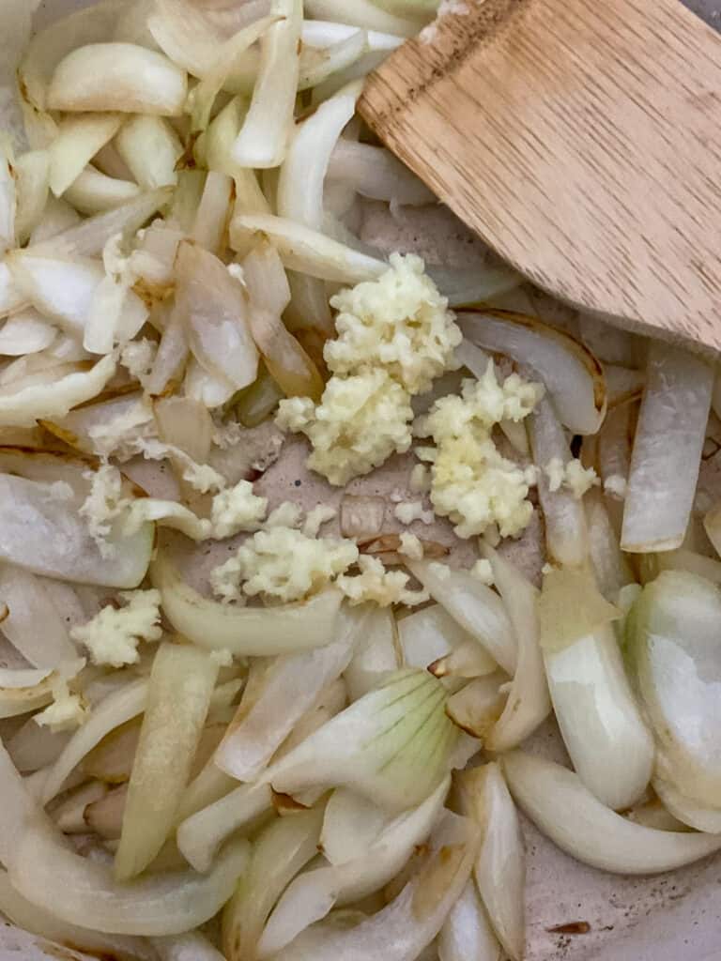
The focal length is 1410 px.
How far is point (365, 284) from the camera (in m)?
0.287
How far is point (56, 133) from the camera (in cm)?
30.2
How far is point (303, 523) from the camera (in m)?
0.299
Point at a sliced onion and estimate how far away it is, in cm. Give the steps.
Pixel: (118, 901)
Opposite edges: (10, 877), (226, 898)
Size in the image = √((226 - 10)² + (898 - 877)²) = 217 px
Physical size ≈ 4.3 cm
Distance from the camera = focal length × physical size / size in the image = 1410 × 4.3 / 217 = 27.9 cm
